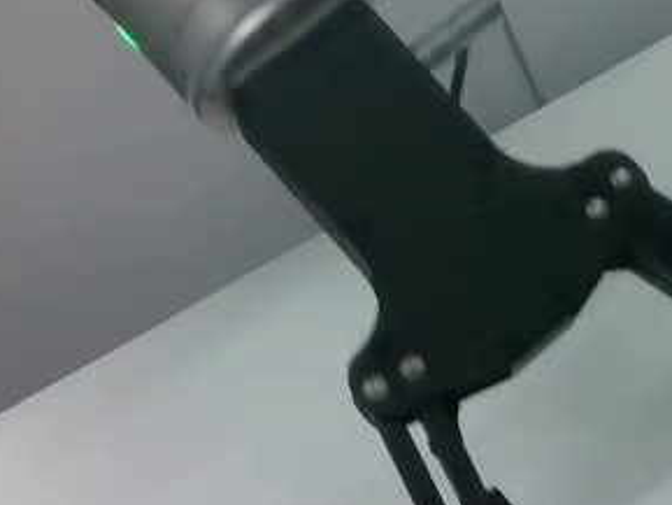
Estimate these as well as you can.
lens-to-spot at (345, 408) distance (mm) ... 577
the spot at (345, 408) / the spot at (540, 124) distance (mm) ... 228
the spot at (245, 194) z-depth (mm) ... 839
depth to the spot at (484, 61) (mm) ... 820
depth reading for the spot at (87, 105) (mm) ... 813
